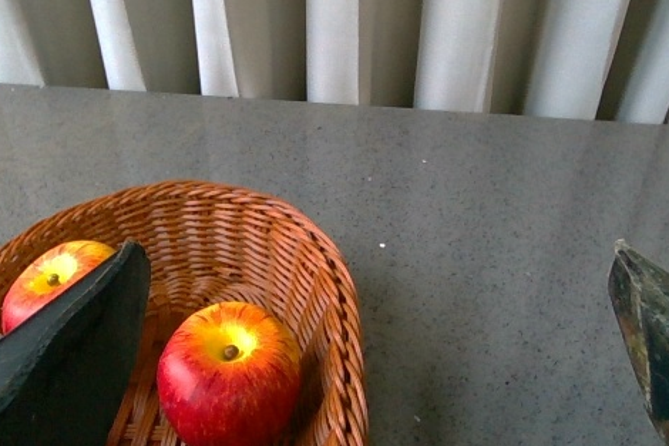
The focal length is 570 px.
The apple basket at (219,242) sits 12.8 inches from the gripper's fingertips.
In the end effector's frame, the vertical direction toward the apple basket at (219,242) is down.
